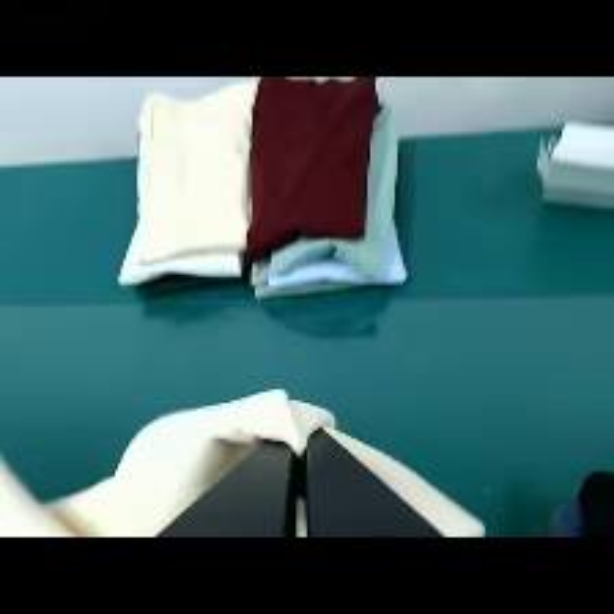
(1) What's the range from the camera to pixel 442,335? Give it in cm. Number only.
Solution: 74.6
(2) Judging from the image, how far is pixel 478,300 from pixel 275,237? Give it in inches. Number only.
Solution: 10.2
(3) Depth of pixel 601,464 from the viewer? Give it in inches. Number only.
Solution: 24.3
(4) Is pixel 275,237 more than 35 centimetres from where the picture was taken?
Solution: yes
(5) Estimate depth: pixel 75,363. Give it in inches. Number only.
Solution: 32.5
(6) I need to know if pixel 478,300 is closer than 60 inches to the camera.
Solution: yes
